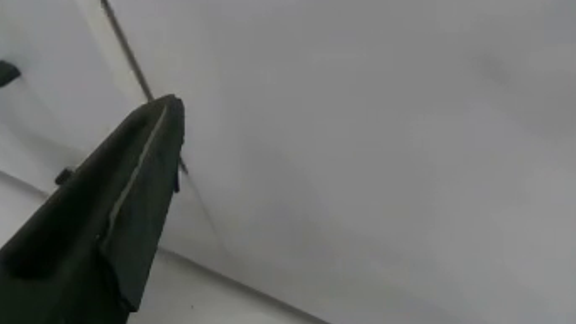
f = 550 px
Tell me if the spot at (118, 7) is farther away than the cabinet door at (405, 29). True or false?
True.

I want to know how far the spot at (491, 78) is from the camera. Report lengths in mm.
~266 millimeters.

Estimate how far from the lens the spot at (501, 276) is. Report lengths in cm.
~38.1 centimeters.

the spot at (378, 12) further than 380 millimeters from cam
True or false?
False.

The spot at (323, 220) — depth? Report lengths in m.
~0.460 meters.

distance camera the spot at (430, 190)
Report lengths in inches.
~14.0 inches.

